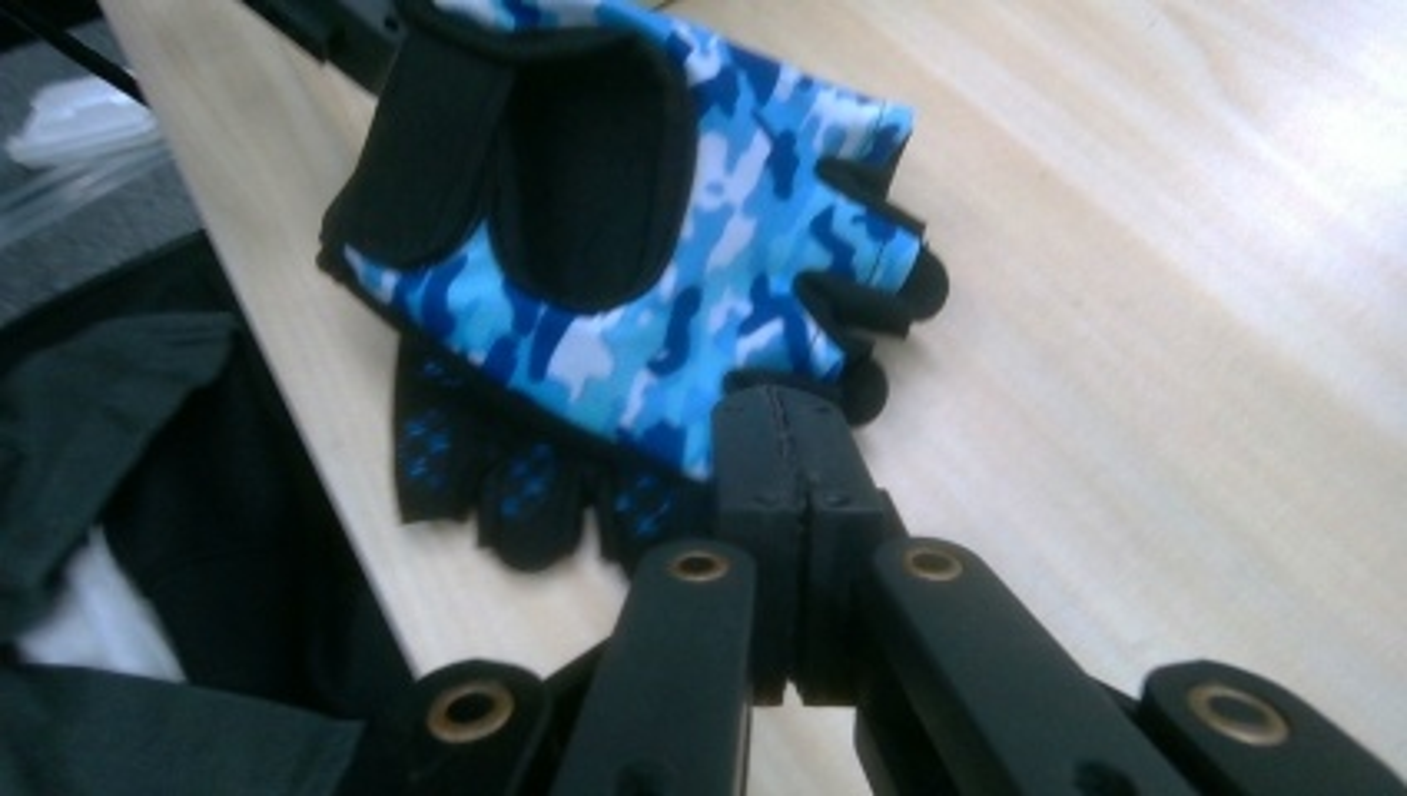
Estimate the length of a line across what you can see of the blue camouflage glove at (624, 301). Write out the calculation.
Actual size: about 11.5 cm
Edge pixels: (342, 195), (882, 398)
Apparent size = sqrt((882 - 342)^2 + (398 - 195)^2) = 577 px
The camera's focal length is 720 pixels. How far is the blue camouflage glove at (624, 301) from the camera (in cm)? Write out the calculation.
Distance = focal length * actual size / apparent size = 720 * 11.5 / 577 = 14.4 cm
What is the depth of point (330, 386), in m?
0.17
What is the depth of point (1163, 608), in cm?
13.6
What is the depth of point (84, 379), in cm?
28.9
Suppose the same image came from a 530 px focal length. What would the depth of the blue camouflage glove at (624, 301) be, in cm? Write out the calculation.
Distance = focal length * actual size / apparent size = 530 * 11.5 / 577 = 10.6 cm
